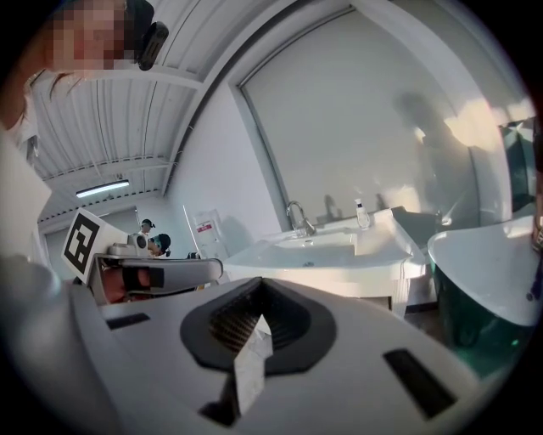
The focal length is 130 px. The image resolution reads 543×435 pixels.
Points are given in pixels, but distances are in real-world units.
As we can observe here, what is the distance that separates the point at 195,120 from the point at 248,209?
1702 mm

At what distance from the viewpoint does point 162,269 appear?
99mm

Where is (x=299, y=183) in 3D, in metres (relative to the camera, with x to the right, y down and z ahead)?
(0.250, -0.279, 1.011)

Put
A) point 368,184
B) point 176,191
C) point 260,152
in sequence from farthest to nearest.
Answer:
point 176,191 > point 260,152 > point 368,184

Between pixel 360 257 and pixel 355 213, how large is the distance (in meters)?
0.54

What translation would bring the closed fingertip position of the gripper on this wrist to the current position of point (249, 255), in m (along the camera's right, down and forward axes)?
(-0.125, 0.207, 0.745)

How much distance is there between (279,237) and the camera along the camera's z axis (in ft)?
3.42

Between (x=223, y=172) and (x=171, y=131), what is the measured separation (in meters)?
1.49

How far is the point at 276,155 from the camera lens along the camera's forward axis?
1.07 metres

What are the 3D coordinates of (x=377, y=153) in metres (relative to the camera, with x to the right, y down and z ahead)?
(0.700, -0.411, 0.628)

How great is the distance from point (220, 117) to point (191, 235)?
2415 millimetres

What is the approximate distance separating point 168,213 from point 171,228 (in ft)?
1.49

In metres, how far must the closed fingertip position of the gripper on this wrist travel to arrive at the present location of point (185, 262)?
0.08

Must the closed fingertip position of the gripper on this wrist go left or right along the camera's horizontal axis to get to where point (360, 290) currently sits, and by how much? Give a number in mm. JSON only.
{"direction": "right", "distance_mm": 305}

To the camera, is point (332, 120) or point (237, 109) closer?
point (332, 120)

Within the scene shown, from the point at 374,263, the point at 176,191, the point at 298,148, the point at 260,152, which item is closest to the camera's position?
the point at 374,263

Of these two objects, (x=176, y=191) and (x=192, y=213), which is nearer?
(x=192, y=213)

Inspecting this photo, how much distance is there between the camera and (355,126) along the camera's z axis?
0.66 metres

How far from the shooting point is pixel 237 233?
1.45 metres

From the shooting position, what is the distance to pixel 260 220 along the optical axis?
46.41 inches

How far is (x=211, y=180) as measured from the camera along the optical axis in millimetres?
1555

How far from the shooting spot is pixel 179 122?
1533mm

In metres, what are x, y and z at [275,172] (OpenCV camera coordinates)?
(0.063, -0.400, 1.120)

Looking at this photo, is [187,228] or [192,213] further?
[187,228]

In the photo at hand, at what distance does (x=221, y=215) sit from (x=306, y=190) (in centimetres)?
111.3

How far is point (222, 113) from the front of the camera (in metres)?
1.15

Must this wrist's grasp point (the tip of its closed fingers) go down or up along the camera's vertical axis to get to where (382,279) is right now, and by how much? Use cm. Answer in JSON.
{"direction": "down", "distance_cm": 11.2}
